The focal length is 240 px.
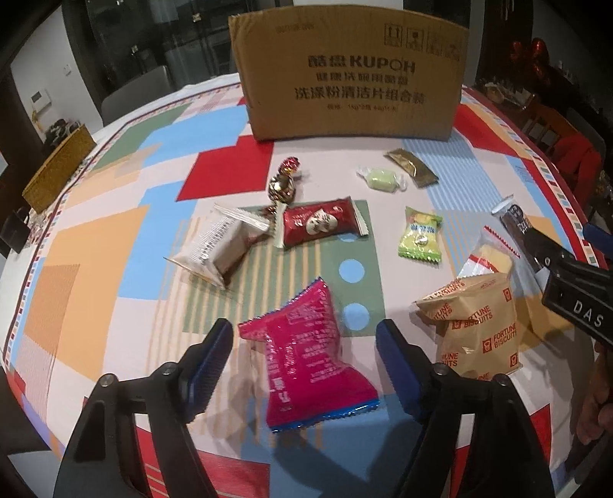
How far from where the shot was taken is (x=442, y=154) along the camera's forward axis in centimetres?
21.1

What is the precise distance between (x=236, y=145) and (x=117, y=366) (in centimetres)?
25.8

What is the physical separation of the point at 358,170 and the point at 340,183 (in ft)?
0.074

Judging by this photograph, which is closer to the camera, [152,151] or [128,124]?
[152,151]

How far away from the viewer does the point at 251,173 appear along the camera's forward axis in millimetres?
215

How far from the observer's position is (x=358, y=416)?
105 mm

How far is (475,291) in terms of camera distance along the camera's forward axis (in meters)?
0.099

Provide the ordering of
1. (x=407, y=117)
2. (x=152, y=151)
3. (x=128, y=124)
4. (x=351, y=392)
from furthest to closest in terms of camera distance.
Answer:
(x=128, y=124), (x=152, y=151), (x=407, y=117), (x=351, y=392)

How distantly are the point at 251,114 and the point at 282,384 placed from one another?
238 mm

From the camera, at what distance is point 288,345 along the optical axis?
0.333 ft

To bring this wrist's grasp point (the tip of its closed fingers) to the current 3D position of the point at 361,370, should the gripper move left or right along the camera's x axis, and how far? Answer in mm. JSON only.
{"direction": "right", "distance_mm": 33}

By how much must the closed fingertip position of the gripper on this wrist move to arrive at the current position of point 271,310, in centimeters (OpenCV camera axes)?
(-2.0, -0.4, 1.3)

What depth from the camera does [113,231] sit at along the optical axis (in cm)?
20.1

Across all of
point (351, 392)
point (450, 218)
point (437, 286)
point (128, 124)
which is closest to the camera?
point (351, 392)

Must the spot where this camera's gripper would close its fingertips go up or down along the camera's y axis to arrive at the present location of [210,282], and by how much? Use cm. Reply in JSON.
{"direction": "up", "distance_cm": 2.0}

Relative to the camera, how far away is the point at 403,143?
223 millimetres

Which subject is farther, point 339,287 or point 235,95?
point 235,95

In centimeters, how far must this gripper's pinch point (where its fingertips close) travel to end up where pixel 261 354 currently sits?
3.2

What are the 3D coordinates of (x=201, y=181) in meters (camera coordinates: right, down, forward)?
(-0.106, -0.082, 0.218)

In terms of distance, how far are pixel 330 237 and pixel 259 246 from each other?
0.052 metres

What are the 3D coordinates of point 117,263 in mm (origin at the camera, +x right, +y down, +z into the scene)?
(-182, 3, 177)

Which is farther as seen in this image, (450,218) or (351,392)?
(450,218)

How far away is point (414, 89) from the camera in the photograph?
0.557ft

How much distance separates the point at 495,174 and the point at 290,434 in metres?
0.313

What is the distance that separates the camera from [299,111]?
0.670ft

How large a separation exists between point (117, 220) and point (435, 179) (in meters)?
0.343

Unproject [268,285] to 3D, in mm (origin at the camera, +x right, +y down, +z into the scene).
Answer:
(-23, 16, 152)
